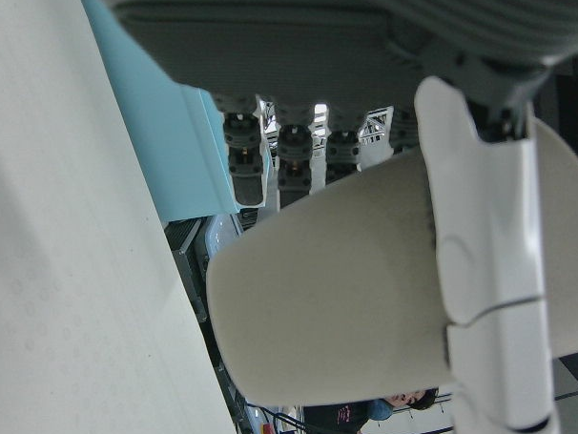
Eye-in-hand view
Of the spot at (277, 233) and the spot at (174, 329), the one in front from the camera's view is the spot at (277, 233).
The segment joining the cup seen at (321, 293) and the spot at (104, 142) has a length of 38 centimetres.
Of the spot at (445, 110) and the cup seen at (321, 293), the shallower in depth is the spot at (445, 110).
The camera sees the spot at (227, 27) at a depth of 8 centimetres.
The estimated depth of the spot at (18, 115) from the camera is 31 centimetres.
